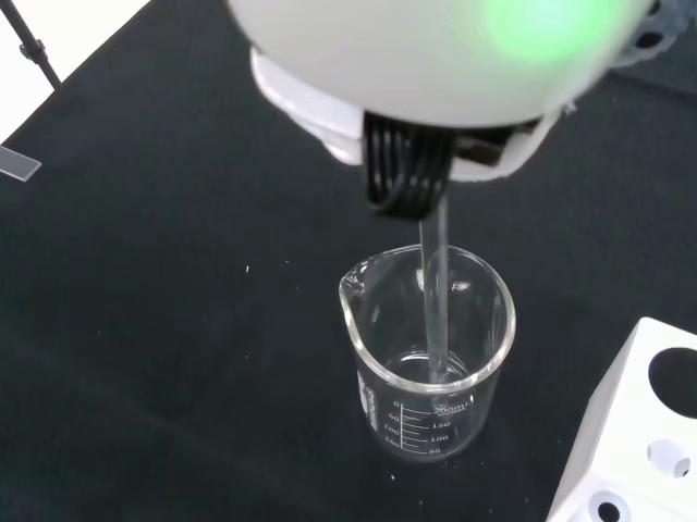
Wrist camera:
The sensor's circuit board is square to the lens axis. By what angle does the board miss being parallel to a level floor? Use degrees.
34 deg
